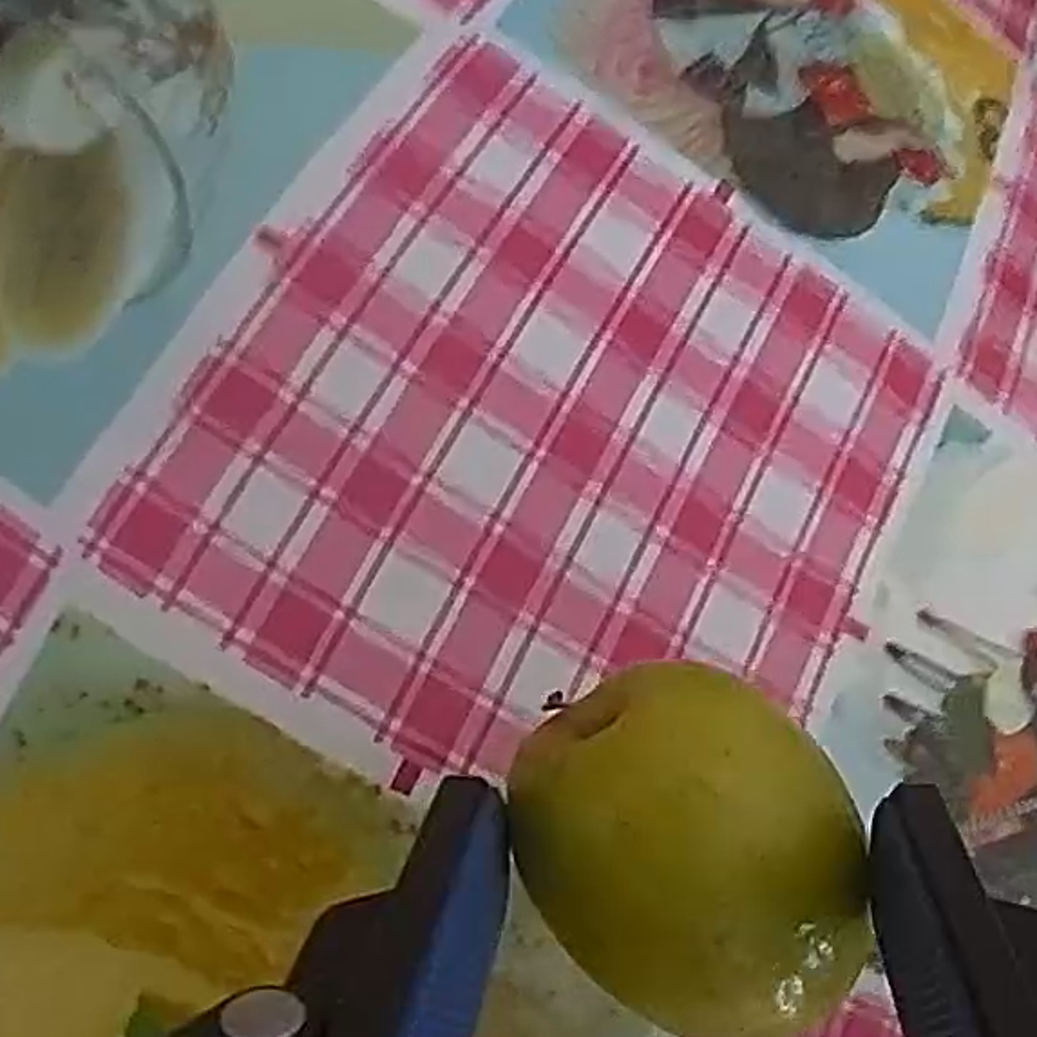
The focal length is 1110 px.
(1) Is the green apple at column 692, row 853 closer to the image's right edge than to its left edge?
Solution: yes
(2) Does the green apple appear somewhere other than right of the photo's centre?
Solution: no
